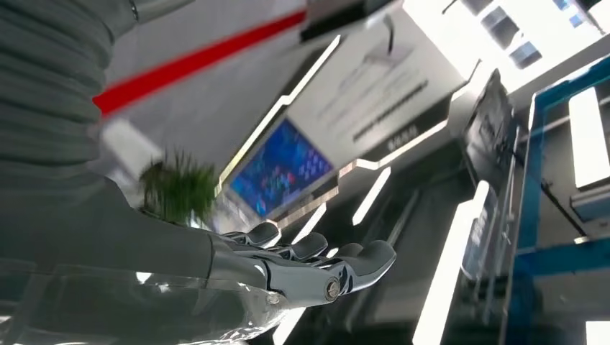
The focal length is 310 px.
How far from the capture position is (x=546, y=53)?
361.7cm

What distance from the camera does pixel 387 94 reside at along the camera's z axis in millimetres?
4299

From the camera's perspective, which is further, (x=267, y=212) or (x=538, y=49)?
(x=267, y=212)

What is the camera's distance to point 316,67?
4.483m

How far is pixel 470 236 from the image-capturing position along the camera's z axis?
2279 mm

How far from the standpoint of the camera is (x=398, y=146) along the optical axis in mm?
4547

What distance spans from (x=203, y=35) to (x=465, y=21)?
344.4cm

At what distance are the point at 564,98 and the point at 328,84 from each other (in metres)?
2.749

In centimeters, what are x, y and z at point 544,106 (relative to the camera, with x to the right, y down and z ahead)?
(231.3, -67.6, 294.9)

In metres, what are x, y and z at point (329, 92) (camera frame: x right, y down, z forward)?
(0.375, -1.242, 4.589)

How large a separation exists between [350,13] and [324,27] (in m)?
0.087

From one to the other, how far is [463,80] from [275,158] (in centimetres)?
282.8

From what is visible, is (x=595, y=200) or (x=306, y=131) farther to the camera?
(x=306, y=131)

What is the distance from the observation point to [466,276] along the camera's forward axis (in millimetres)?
2215

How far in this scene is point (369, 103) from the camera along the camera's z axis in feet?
14.607

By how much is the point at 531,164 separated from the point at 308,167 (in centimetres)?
303.8

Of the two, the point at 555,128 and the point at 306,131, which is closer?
the point at 555,128

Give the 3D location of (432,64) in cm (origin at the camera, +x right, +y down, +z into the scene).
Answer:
(165.0, -144.1, 396.5)

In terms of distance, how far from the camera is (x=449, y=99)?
4065 millimetres

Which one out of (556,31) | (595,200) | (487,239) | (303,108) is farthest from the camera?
(303,108)

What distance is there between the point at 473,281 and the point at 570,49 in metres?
3.103

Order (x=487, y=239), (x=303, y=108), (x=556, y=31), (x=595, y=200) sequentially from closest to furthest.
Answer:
1. (x=595, y=200)
2. (x=487, y=239)
3. (x=556, y=31)
4. (x=303, y=108)

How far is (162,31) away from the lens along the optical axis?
1901 mm
